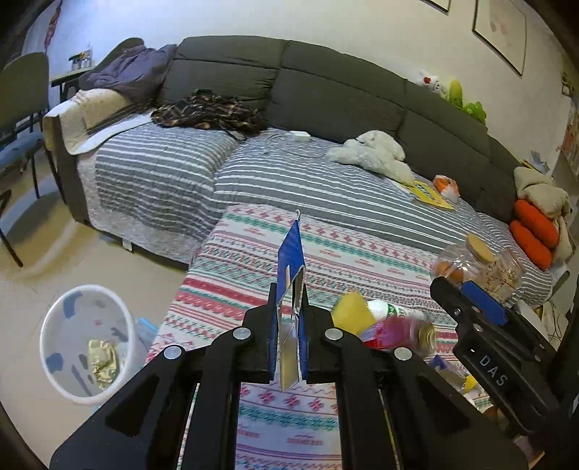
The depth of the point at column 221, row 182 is 0.48 metres.
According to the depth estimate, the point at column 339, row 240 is 0.43 metres from the camera.
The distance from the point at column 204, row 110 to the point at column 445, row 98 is 1.18 metres.
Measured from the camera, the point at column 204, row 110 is 0.65 metres away.
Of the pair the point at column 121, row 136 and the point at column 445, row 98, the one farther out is the point at column 445, row 98.
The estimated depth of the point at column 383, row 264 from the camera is 0.41 metres.
